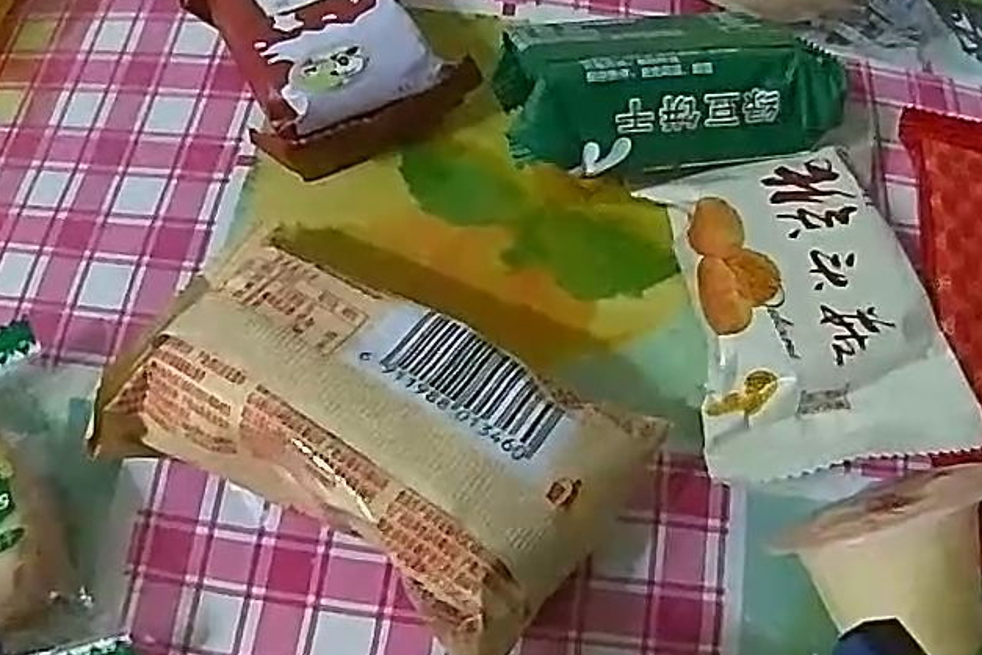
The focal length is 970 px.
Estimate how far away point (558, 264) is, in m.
0.220
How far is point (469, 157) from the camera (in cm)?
23.4
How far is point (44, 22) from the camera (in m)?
0.261
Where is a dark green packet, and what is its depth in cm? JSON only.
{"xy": [671, 91], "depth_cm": 19.5}
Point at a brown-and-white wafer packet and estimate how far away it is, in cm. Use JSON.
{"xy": [326, 28], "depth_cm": 21.9}
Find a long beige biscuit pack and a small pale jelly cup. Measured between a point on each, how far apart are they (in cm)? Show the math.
Long beige biscuit pack: at (381, 444), depth ≈ 15.7 cm
Small pale jelly cup: at (906, 561), depth ≈ 15.3 cm
Difference in the image plane ≈ 9.6 cm
Depth difference = 15.7 - 15.3 = 0.4 cm
Distance = √(difference in the image plane² + depth difference²) = √(9.6² + 0.4²) = 9.6 cm
